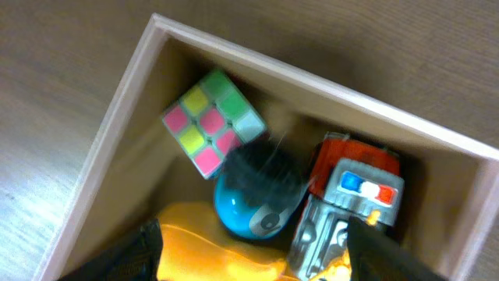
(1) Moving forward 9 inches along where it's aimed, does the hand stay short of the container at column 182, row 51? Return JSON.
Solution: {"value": false}
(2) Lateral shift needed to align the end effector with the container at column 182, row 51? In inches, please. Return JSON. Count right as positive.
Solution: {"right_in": -1.8}
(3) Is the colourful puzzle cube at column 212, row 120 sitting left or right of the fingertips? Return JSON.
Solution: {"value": "left"}
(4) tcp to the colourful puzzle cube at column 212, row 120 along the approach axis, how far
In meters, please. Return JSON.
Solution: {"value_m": 0.107}
